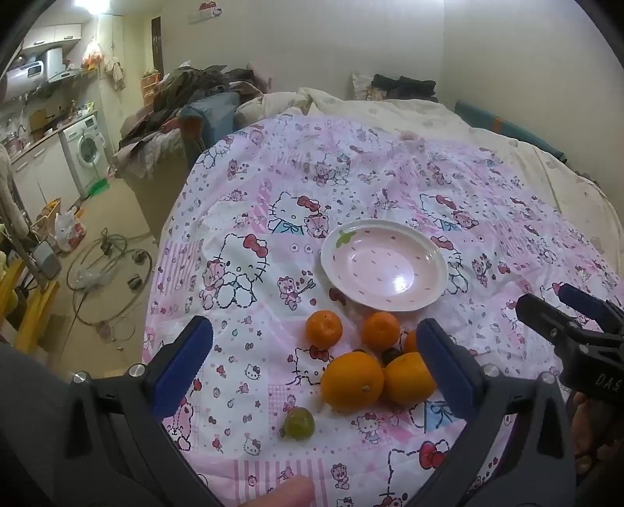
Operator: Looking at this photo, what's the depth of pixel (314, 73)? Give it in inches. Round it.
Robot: 50 in
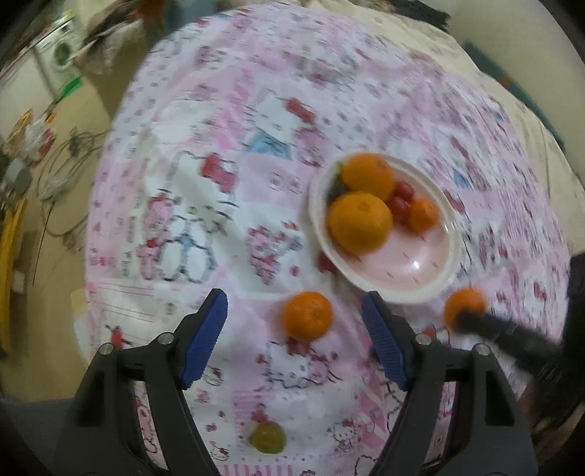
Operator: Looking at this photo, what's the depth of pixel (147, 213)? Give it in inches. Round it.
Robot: 7 in
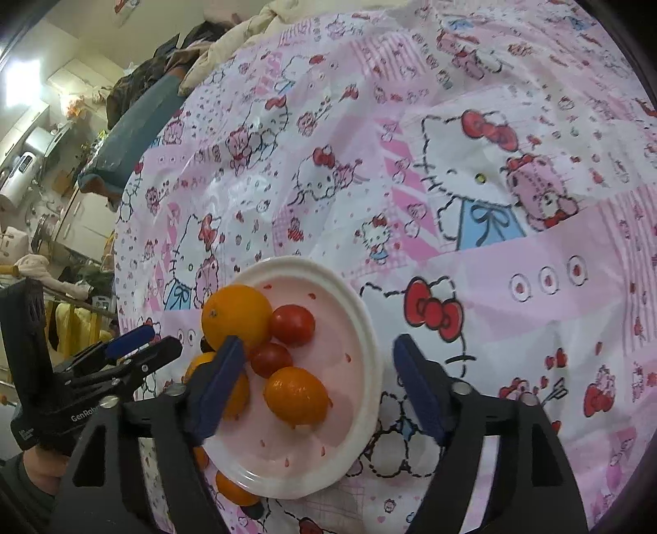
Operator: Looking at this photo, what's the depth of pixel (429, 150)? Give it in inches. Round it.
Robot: 7 in
